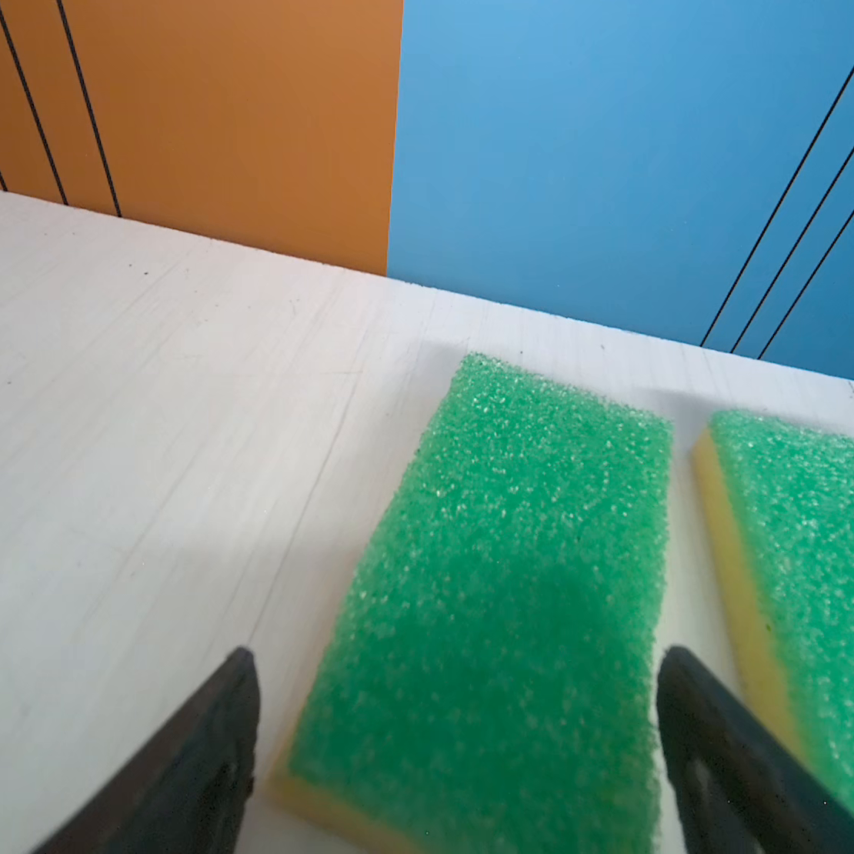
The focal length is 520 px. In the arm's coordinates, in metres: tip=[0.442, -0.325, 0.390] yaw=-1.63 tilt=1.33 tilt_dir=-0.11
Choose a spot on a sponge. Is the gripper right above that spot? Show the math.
Sponge: pixel (476, 733)
Spot straight below the gripper: (453, 689)
Error right in the picture ≈ 0.004 m
Error up in the picture ≈ -0.007 m
Picture right, in the arm's axes = (cos(yaw), sin(yaw)) = (cos(-1.63), sin(-1.63)) = (-0.059, -0.998)
Picture up, in the arm's axes = (-sin(yaw), cos(yaw)) = (0.998, -0.059)
Move = error right × picture right + error up × picture up = 0.004 × (-0.059, -0.998) + (-0.007) × (0.998, -0.059) = (-0.007, -0.004) m
Target = tip + move = (0.442, -0.325) + (-0.007, -0.004) = (0.435, -0.329) m
Length of the move = √((-0.007)² + (-0.004)²) = 0.008 m
Lined up (within 0.02 m)? 0.008 < 0.02, so yes
